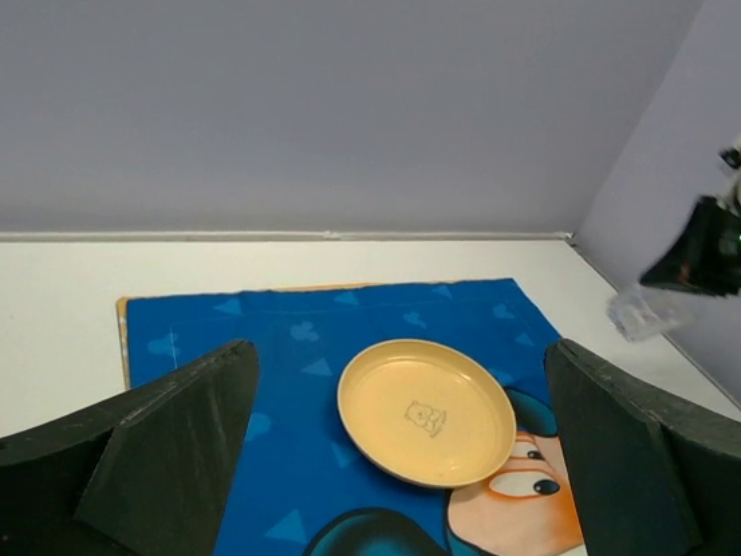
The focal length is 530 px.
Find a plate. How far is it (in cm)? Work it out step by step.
Location: (425, 411)
Endpoints: (344, 372), (508, 454)
Size in pixels = √((508 − 344)² + (454 − 372)²) = 183 px
True size ≈ 19.6 cm
Distance from the camera = focal length × true size ÷ size in pixels = 530 × 19.6 ÷ 183 = 56.8 cm
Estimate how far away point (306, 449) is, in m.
0.503
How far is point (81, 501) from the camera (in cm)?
7.4
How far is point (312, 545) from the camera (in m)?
0.434
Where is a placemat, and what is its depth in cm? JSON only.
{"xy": [318, 528], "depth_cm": 44.7}
